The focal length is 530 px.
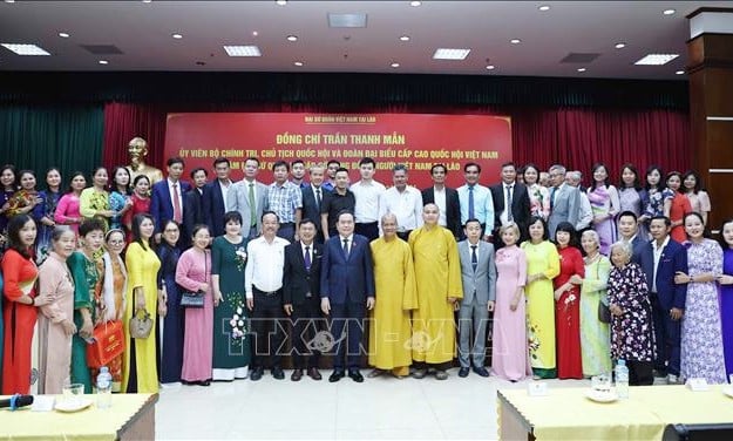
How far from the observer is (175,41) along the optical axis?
24.2ft

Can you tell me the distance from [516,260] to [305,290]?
78.5 inches

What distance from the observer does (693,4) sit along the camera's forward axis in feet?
20.0

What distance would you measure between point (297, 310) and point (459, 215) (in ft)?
6.70

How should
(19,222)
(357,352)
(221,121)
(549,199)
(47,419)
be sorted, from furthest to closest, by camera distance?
(221,121) → (549,199) → (357,352) → (19,222) → (47,419)

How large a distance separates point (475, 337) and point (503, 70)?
17.6 feet

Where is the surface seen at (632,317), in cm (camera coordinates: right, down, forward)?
(219, 80, 439)

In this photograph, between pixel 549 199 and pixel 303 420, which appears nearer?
pixel 303 420

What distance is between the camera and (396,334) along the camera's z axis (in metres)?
4.96

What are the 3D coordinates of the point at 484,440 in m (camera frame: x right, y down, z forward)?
(0.76, 1.41, 3.42)

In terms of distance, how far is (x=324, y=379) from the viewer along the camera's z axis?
4.92 m

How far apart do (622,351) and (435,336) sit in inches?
62.3

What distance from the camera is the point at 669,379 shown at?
4867 millimetres

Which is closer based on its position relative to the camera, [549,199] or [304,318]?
[304,318]

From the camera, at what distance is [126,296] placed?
417 centimetres

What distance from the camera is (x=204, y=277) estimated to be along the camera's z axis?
190 inches

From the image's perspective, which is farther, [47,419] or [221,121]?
[221,121]

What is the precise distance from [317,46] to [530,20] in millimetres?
2888

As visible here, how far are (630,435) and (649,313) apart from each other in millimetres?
2624

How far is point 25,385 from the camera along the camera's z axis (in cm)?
326

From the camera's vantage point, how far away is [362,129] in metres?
8.35

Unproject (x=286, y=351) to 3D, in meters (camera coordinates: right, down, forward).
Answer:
(-0.76, 1.25, 5.11)

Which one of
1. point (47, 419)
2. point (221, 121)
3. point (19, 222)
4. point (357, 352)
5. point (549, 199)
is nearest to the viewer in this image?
point (47, 419)
